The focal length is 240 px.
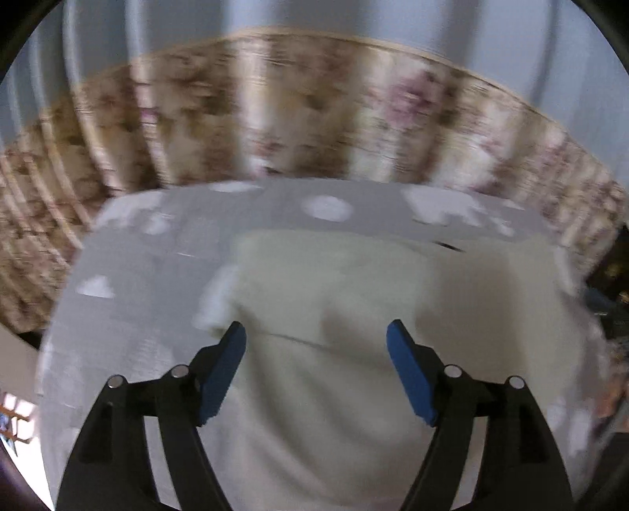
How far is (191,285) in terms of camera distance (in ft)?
0.837

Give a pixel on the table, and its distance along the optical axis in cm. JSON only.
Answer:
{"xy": [130, 275], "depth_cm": 25.4}

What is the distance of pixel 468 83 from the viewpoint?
334 millimetres

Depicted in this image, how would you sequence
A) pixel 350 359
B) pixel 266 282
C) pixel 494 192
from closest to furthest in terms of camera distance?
pixel 350 359 → pixel 266 282 → pixel 494 192

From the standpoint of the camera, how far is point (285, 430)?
0.172 metres

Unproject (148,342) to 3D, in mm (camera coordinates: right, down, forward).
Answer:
(-180, 91, 206)

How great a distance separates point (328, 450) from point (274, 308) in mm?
153

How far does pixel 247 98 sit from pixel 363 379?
1.278 feet

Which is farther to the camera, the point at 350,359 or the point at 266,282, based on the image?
the point at 266,282

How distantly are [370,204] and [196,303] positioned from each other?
0.926 feet

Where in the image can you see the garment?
(354, 299)

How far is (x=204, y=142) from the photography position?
0.398 meters

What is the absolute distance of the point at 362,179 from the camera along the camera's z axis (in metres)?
0.522

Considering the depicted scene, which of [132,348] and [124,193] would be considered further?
[124,193]

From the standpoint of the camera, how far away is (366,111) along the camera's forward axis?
1.322ft

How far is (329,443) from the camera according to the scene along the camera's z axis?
166 millimetres

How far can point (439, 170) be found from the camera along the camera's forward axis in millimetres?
526

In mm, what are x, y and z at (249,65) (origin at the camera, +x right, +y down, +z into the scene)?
(-90, -266, 247)

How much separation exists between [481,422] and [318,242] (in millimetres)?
290
